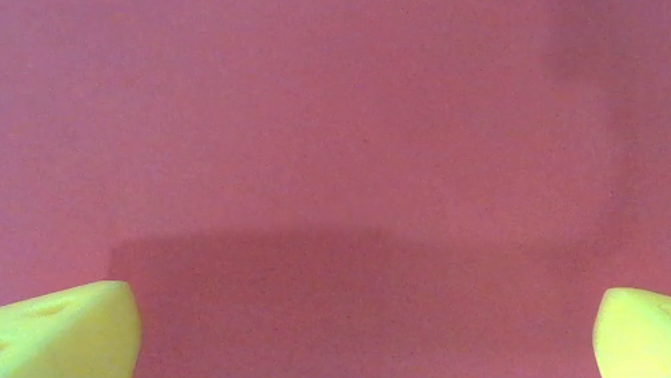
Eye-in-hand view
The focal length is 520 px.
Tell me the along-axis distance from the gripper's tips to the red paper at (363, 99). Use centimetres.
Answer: 1.6 centimetres
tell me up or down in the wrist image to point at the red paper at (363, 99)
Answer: Up
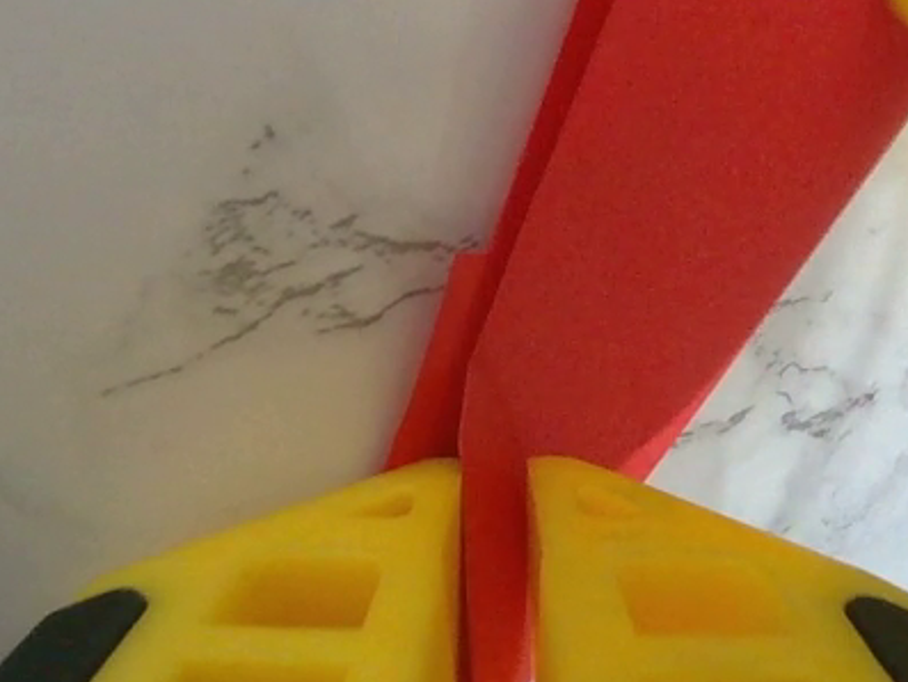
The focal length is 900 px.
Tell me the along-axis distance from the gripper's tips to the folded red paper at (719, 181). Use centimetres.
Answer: 1.4 centimetres
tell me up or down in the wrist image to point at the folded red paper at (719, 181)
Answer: Up
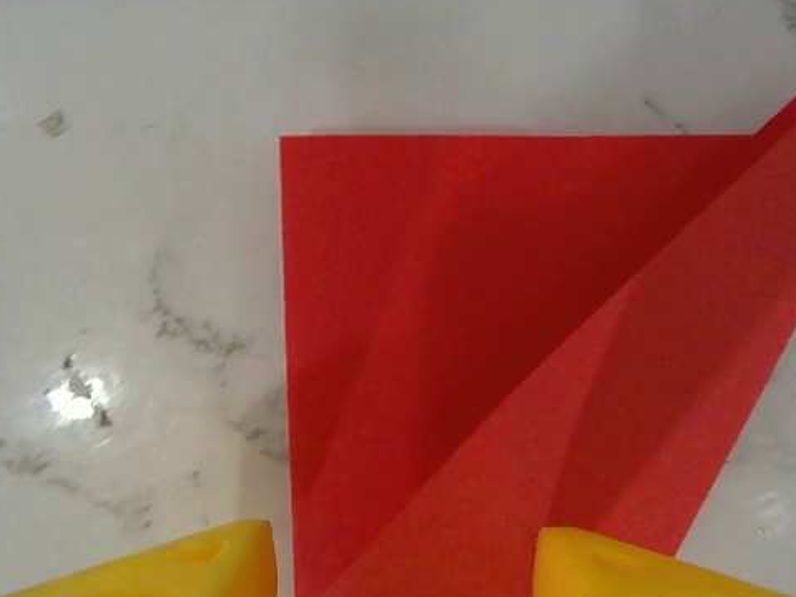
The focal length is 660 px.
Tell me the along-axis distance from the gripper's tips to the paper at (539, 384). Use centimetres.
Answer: 1.0 centimetres
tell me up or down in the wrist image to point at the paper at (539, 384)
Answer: Up
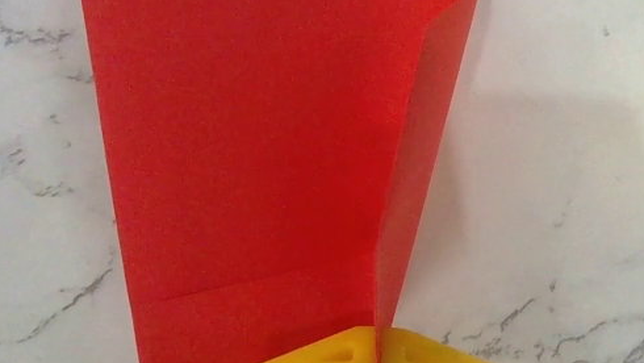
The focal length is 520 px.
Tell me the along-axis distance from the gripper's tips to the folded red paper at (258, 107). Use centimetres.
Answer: 3.8 centimetres
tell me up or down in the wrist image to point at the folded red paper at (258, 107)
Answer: Up
